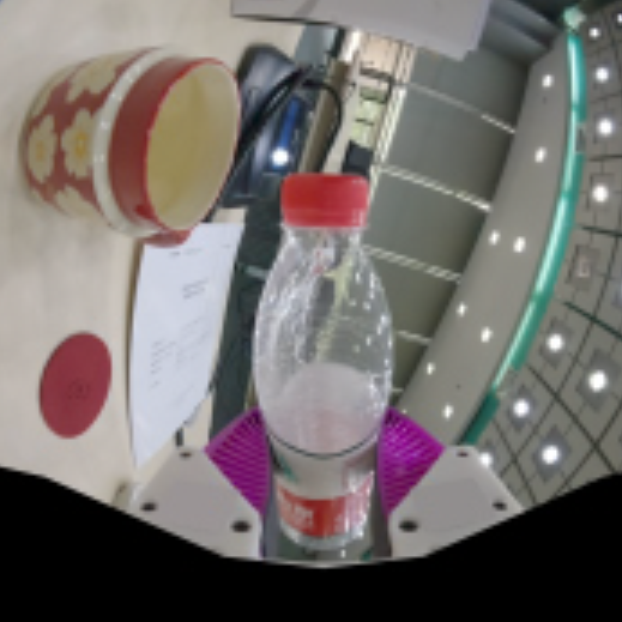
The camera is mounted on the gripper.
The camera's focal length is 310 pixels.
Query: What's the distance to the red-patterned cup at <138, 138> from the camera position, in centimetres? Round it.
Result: 8 centimetres
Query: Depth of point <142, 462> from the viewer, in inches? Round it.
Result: 12 inches
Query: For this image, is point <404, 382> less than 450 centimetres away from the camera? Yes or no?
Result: no
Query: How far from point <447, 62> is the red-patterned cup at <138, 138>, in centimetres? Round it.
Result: 515 centimetres
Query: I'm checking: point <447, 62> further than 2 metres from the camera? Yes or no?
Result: yes
